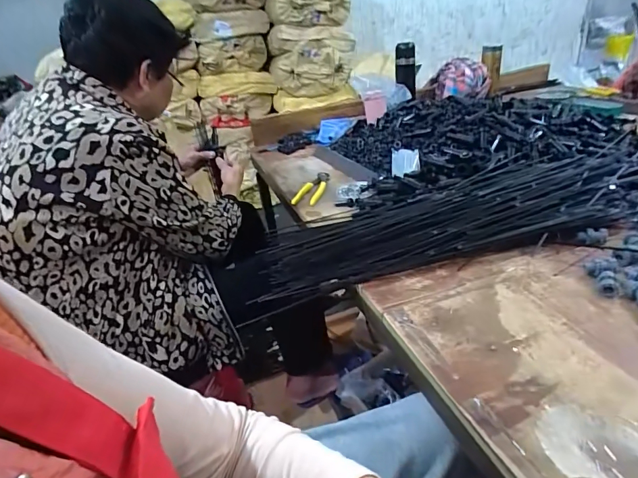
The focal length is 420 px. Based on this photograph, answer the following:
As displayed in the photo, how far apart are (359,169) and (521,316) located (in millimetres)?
565

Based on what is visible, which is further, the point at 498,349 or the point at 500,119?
the point at 500,119

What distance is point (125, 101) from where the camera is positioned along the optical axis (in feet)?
2.49

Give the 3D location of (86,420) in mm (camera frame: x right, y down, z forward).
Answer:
(-109, 85, 196)

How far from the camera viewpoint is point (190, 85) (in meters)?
2.06

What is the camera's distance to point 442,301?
0.55 m

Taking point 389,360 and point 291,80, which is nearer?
point 389,360

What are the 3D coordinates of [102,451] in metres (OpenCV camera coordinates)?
(-0.103, 0.101, 0.198)

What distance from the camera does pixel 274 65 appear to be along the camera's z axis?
216.5 centimetres

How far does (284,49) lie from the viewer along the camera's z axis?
2104mm

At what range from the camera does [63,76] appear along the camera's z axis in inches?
28.38

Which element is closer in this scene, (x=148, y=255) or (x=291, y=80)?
(x=148, y=255)

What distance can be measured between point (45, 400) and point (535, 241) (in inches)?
24.73

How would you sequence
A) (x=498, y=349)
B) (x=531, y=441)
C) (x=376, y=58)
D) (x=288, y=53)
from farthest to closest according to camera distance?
(x=376, y=58)
(x=288, y=53)
(x=498, y=349)
(x=531, y=441)

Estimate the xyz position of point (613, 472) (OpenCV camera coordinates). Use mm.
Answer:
(238, 189, 338)

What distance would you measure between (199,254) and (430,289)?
0.47 metres

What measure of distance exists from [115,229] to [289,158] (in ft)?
1.72

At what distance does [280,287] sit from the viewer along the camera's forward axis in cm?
63.3

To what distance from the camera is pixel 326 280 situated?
0.62 metres

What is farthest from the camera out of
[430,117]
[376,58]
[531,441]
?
[376,58]

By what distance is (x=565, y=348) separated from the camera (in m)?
0.46

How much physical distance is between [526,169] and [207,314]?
2.157 feet

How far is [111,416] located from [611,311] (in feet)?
1.77
